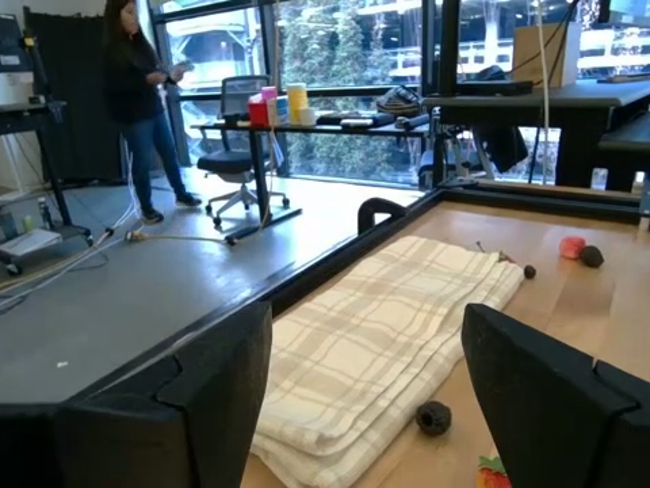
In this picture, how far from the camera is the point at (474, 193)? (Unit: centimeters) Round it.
78cm.
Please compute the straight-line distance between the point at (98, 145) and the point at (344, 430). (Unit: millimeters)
4216mm.
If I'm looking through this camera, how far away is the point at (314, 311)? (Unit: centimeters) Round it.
39cm.
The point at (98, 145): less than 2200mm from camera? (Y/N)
N.
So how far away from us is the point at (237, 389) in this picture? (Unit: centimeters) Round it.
8cm.
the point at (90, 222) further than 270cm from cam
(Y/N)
Y.
